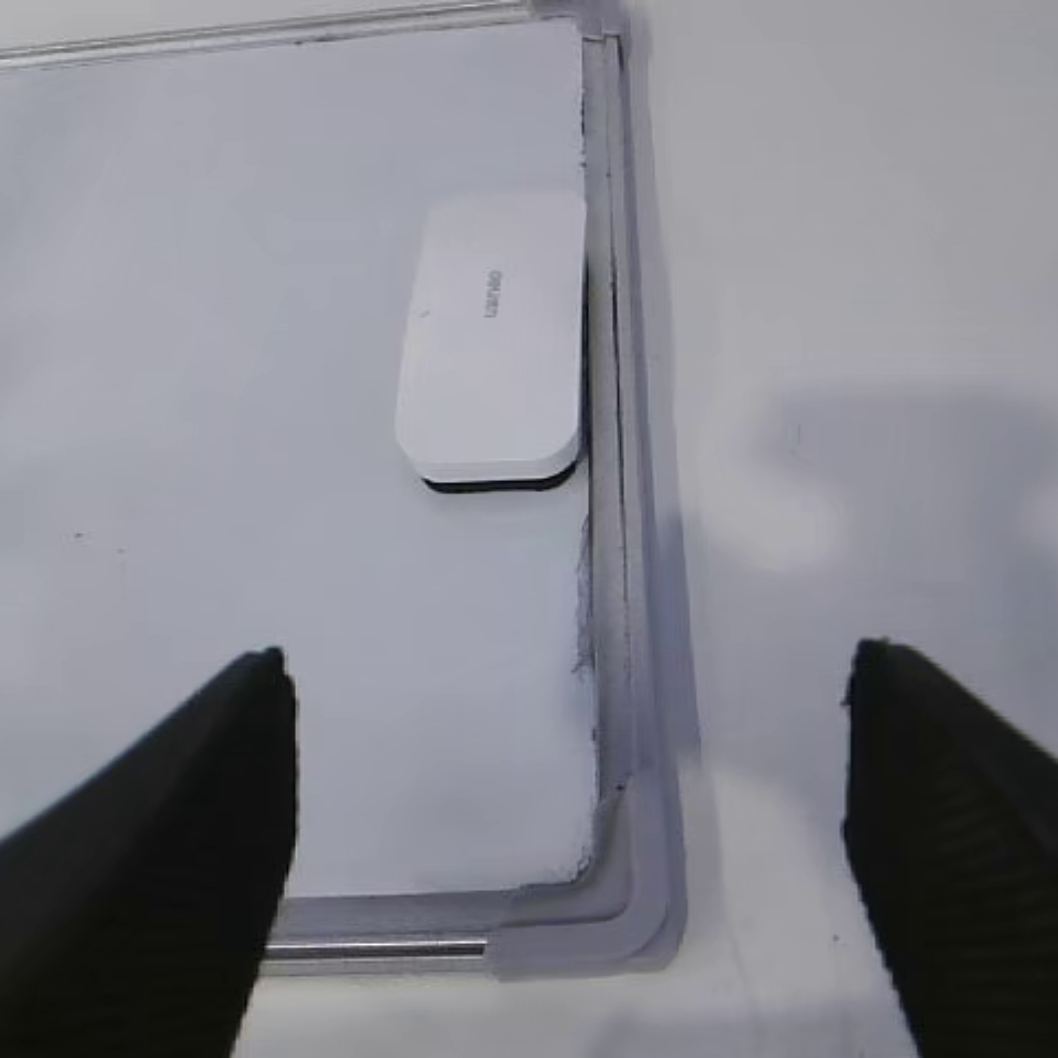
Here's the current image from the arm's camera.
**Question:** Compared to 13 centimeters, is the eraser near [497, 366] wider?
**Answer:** no

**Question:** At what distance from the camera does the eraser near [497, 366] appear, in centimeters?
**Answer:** approximately 37 centimeters

